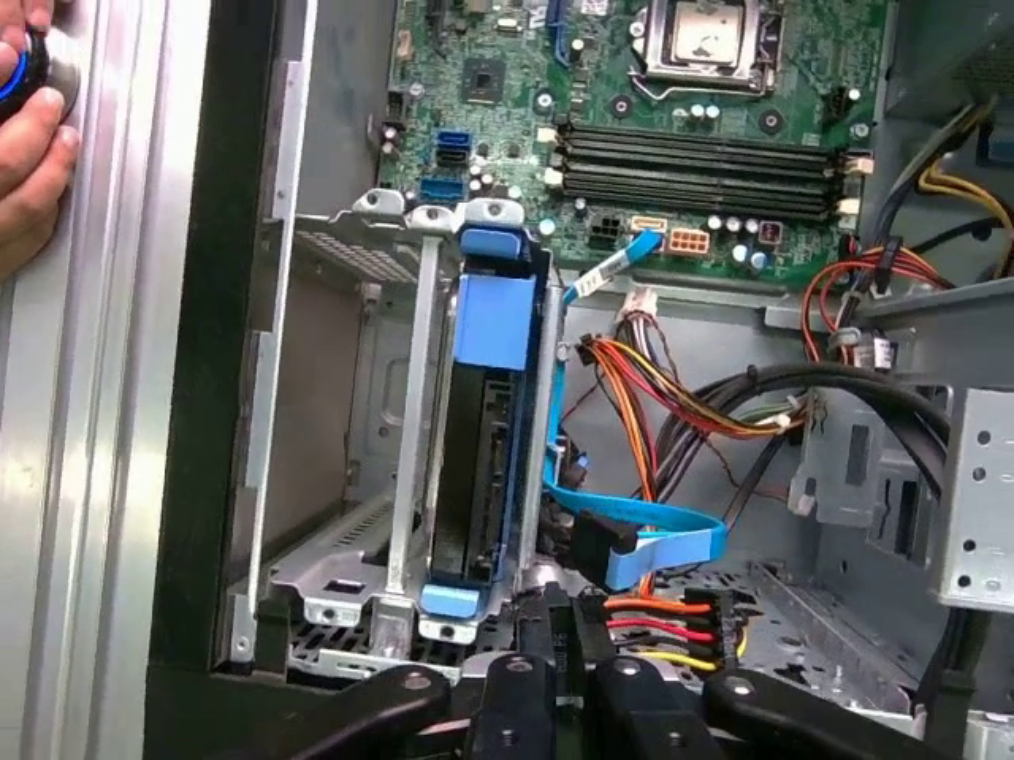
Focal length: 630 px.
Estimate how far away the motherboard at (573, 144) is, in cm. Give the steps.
True size ≈ 24.8 cm
Edge pixels: (379, 144), (869, 144)
Apparent size = 869 − 379 = 490 px
Depth = focal length × true size / apparent size = 630 × 24.8 / 490 = 31.9 cm
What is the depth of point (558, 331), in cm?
19.9
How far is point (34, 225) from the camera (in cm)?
34.2
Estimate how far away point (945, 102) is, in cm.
30.0
